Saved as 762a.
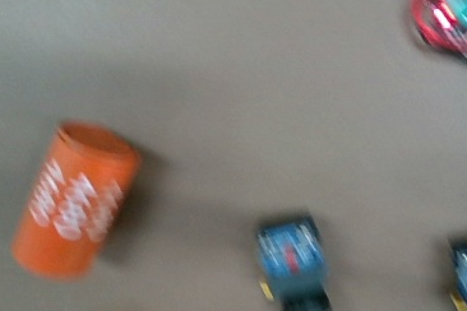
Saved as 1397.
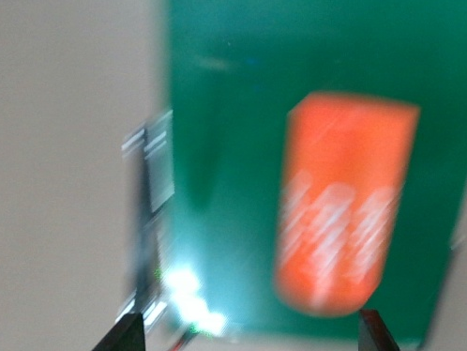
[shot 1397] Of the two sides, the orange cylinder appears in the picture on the right.
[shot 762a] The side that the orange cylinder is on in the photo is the left.
